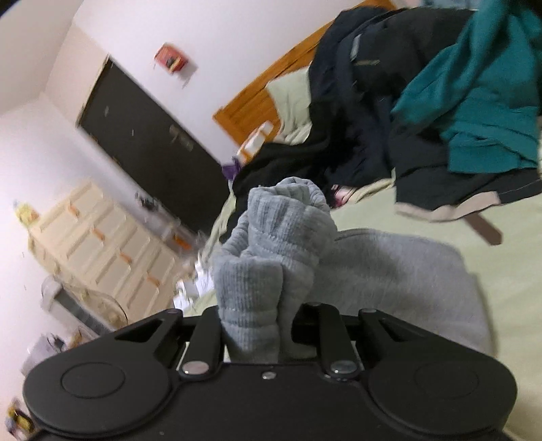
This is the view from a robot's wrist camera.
which is deeper pixel (136, 412) or pixel (360, 168)
Reply in plain English. It's pixel (360, 168).
How distant is pixel (265, 107) from pixel (422, 164), in feet? Reply in plain English. Around 4.6 ft.
What is the depth value of pixel (265, 107), in feet? Reply in plain English. It's roughly 5.0 ft from the lens.
In the actual world, pixel (136, 412) is how far from pixel (360, 168), in feet? Reply in plain English. Best guess: 1.8 ft.
Give the depth of pixel (136, 216) relative to the camera. Answer in feet. Reply in plain English. Around 6.5 ft.
